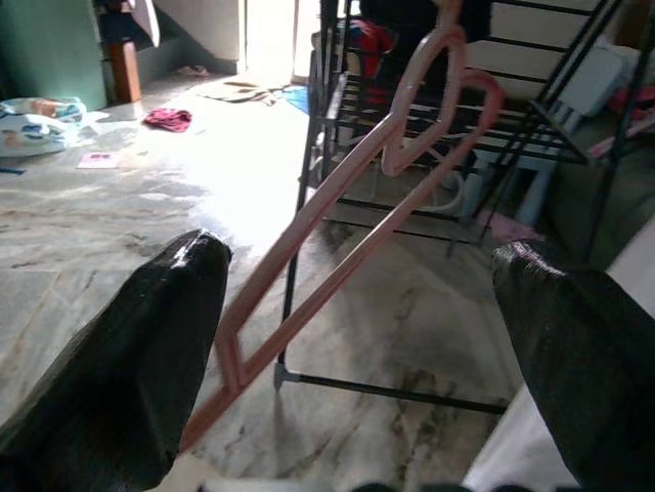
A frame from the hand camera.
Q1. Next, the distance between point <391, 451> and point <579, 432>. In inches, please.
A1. Roughly 32.1 inches in a straight line.

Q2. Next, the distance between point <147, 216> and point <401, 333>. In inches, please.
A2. Roughly 33.0 inches in a straight line.

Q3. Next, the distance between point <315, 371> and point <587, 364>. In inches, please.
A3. Roughly 34.8 inches in a straight line.

